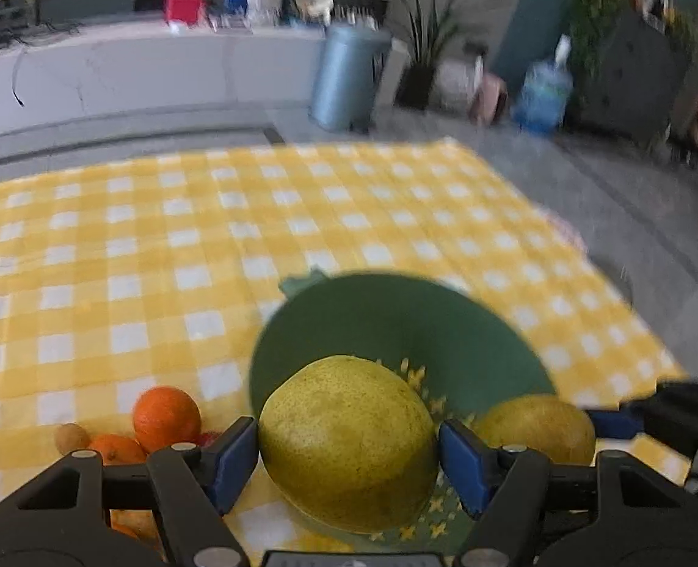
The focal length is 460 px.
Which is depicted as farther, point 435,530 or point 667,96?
point 667,96

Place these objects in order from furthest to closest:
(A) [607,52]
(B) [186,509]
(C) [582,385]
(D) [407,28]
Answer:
(A) [607,52]
(D) [407,28]
(C) [582,385]
(B) [186,509]

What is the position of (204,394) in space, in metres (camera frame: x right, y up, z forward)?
(-0.104, -0.078, 0.308)

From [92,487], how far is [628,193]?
105.31 inches

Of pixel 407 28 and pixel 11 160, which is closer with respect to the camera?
pixel 11 160

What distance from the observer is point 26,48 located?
3.695ft

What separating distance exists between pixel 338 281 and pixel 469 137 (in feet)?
6.31

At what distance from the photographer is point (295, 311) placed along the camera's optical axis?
28.2 centimetres

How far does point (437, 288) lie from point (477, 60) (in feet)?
7.19

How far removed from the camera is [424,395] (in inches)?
13.80

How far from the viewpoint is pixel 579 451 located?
0.599 feet

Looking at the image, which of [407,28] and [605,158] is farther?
[605,158]

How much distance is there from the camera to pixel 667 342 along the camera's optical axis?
125.2cm

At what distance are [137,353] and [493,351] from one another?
268mm

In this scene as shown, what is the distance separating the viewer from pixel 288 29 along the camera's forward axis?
1616mm

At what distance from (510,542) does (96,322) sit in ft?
1.17

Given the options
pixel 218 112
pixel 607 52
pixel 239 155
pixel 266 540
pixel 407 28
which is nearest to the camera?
pixel 266 540

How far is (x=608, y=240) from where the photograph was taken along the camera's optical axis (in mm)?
1644

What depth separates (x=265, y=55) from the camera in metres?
1.57

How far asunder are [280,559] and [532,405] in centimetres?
17.9

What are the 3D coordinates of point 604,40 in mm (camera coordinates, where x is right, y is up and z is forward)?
(1513, 1491, 2135)

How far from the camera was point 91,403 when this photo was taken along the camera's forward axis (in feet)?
0.92

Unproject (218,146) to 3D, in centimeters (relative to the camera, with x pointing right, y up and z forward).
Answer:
(-43.4, 46.4, 144.2)
